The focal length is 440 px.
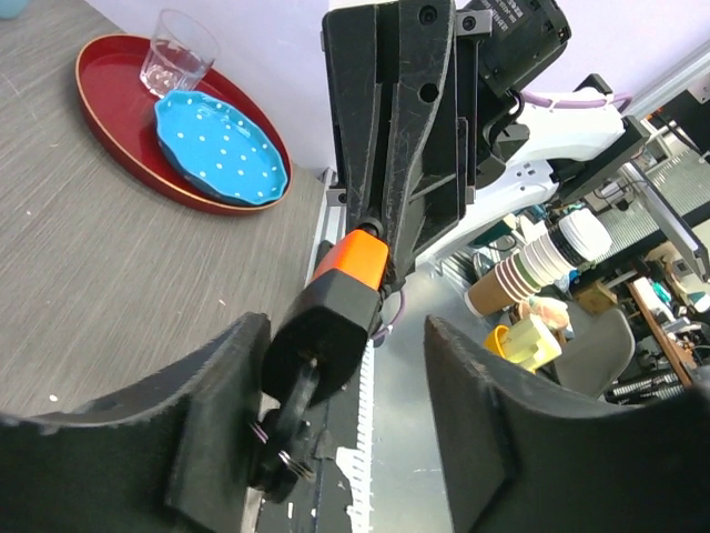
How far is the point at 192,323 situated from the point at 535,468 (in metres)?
0.425

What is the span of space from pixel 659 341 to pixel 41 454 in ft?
10.131

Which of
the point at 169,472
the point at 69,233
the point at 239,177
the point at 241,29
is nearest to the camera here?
the point at 169,472

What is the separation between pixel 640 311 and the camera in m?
2.740

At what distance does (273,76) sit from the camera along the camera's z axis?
70.4 cm

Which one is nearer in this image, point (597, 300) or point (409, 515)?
point (409, 515)

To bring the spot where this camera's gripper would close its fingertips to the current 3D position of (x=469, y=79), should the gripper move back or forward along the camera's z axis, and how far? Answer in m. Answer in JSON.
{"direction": "forward", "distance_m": 0.064}

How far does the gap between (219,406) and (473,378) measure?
5.3 centimetres

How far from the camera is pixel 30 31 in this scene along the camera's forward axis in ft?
1.655

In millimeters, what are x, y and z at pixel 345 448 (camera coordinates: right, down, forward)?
(-12, 199, 481)

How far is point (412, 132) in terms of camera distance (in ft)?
0.560

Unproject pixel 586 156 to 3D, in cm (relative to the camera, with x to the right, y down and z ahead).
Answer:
(23.9, -11.7, 44.8)

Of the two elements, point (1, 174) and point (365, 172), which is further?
point (1, 174)

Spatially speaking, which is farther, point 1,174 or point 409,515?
point 409,515

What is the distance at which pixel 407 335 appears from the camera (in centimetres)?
69.4

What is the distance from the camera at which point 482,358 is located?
10.1 cm

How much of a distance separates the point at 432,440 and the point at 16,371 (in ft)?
1.567

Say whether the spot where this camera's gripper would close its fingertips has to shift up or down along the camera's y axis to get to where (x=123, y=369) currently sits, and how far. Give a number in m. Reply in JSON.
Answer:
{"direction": "down", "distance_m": 0.067}

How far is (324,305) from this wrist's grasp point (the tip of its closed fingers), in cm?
4.7

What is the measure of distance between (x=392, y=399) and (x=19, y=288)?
0.430 m

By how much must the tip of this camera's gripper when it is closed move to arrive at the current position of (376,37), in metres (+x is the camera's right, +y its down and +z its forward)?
(0.012, -0.117, 0.036)

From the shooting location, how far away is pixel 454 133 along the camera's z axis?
204 mm

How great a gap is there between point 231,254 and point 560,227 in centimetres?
57.8

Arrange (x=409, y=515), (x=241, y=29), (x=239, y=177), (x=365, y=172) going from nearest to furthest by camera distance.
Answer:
(x=365, y=172) < (x=409, y=515) < (x=239, y=177) < (x=241, y=29)

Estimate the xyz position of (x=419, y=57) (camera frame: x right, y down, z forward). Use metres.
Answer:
(0.026, -0.087, 0.177)

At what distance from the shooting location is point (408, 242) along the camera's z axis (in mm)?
179

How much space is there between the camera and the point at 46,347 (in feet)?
1.106
